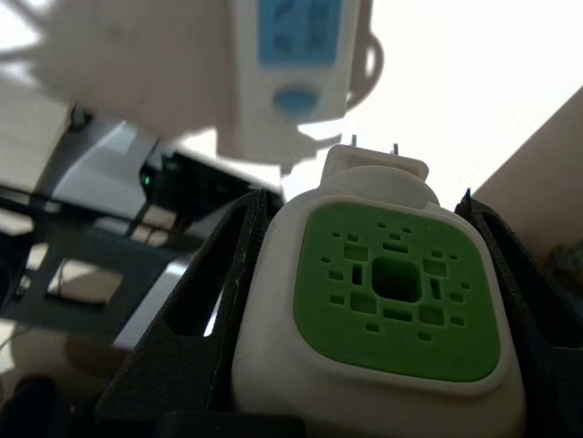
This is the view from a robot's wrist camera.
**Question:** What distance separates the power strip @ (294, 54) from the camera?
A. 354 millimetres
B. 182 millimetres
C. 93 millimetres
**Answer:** B. 182 millimetres

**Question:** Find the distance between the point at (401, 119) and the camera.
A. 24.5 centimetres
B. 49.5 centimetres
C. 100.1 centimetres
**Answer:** A. 24.5 centimetres

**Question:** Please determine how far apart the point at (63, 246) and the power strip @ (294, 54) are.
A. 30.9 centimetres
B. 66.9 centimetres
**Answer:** A. 30.9 centimetres

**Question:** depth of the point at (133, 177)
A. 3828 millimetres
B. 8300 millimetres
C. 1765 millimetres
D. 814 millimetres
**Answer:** D. 814 millimetres

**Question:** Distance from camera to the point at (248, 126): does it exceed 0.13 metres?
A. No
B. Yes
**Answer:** B. Yes

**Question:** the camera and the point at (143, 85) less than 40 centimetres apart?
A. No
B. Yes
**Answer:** B. Yes

